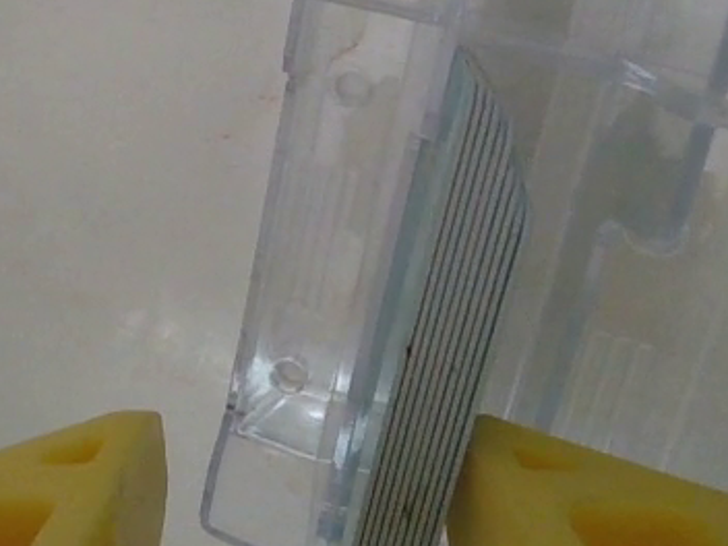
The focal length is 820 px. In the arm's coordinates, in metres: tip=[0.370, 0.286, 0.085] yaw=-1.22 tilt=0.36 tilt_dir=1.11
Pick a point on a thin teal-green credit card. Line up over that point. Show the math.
Thin teal-green credit card: at (453, 346)
Spot straight below the gripper: (391, 262)
Gap right in the image ≈ 0.016 m
Gap up in the image ≈ 0.019 m (measured parallel to the ground, though from here the point appears below the landing spot)
Image right, in the arm's axes = (cos(yaw), sin(yaw)) = (cos(-1.22), sin(-1.22)) = (0.344, -0.939)
Image up, in the arm's axes = (-sin(yaw), cos(yaw)) = (0.939, 0.344)
Move = gap right × image right + gap up × image up = 0.016 × (0.344, -0.939) + 0.019 × (0.939, 0.344) = (0.023, -0.008) m
New position = tip + move = (0.370, 0.286) + (0.023, -0.008) = (0.393, 0.278) m
Length of the move = √(0.023² + (-0.008)²) = 0.024 m
Lined up to begin with (within 0.02 m)? 0.024 ≥ 0.02, so no
